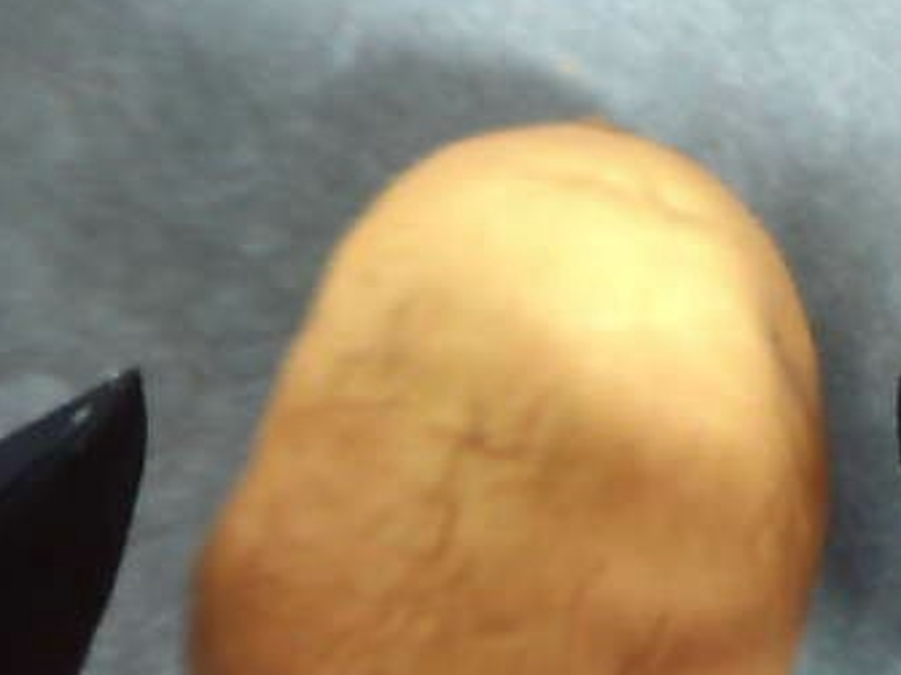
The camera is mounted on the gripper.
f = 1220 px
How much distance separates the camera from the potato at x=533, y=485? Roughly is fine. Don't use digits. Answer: one hundred twelve millimetres
